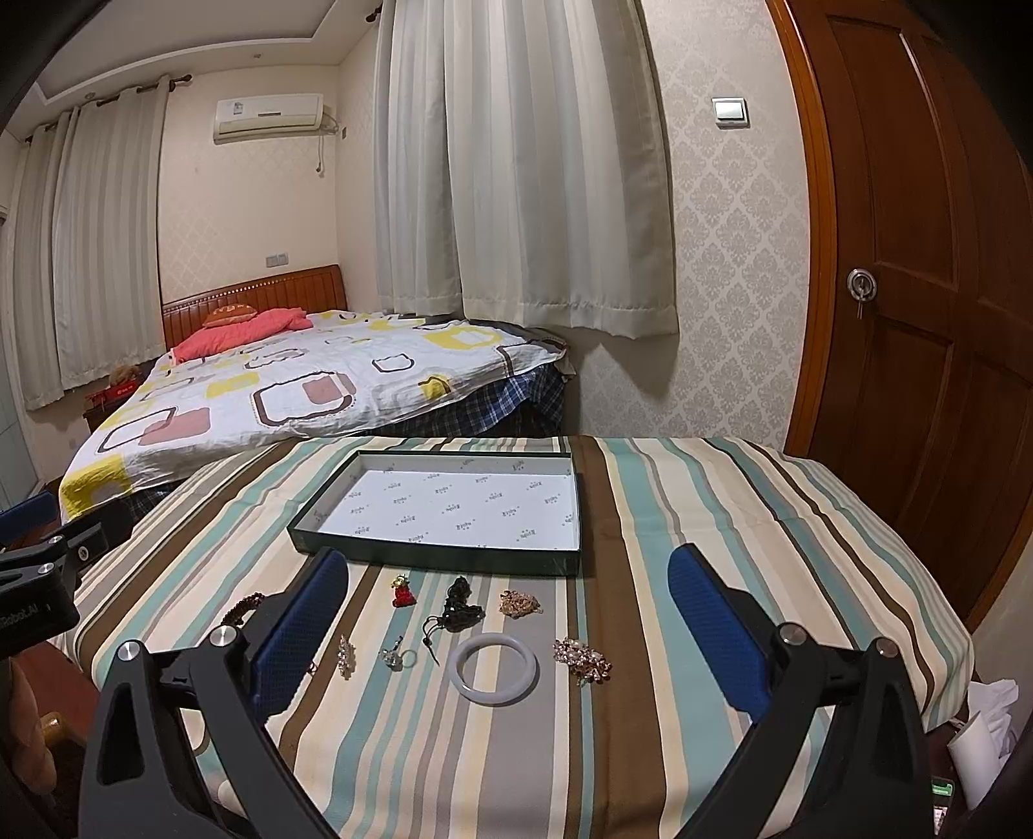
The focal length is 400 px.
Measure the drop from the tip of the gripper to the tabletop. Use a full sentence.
The tool tip's height over the tabletop is 19.6 centimetres.
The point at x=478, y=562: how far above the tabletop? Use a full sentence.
Measured up from the tabletop, the point at x=478, y=562 is at 1.6 centimetres.
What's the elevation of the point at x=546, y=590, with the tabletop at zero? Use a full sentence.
Relative to the tabletop, the height of the point at x=546, y=590 is 0.0 centimetres.
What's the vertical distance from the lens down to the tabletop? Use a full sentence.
The camera is 28.4 centimetres above the tabletop.
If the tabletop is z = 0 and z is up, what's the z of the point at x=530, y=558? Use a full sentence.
Measured up from the tabletop, the point at x=530, y=558 is at 2.4 centimetres.
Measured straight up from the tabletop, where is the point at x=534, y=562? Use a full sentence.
Measured up from the tabletop, the point at x=534, y=562 is at 1.9 centimetres.
